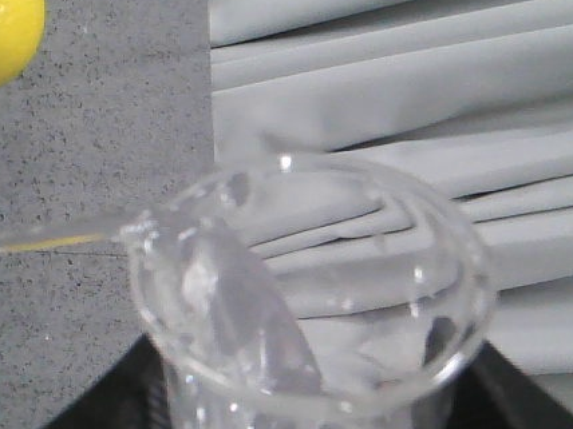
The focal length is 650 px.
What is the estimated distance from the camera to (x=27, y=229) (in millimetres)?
385

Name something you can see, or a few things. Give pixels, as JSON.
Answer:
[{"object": "clear glass beaker", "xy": [311, 337]}]

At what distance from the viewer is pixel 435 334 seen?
0.129 metres

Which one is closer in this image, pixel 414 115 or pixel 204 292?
pixel 204 292

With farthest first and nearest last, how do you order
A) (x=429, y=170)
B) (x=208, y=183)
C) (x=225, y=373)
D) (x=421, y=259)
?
(x=429, y=170)
(x=421, y=259)
(x=208, y=183)
(x=225, y=373)

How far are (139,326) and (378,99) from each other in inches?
11.08

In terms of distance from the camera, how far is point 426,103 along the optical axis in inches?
22.70

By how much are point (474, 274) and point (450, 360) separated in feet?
0.514

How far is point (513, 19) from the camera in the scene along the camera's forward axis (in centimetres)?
53.7

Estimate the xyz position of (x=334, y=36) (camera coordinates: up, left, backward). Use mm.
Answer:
(171, -46, -624)

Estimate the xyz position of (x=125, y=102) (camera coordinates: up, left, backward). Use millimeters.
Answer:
(84, 121, -495)

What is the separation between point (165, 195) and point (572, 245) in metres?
0.327

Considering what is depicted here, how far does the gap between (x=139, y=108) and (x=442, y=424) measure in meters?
0.444

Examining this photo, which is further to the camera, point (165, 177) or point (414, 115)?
point (414, 115)

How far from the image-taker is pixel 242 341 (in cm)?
10.5

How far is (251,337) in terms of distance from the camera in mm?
105

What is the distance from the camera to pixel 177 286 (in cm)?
10.7

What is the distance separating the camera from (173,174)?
21.87 inches
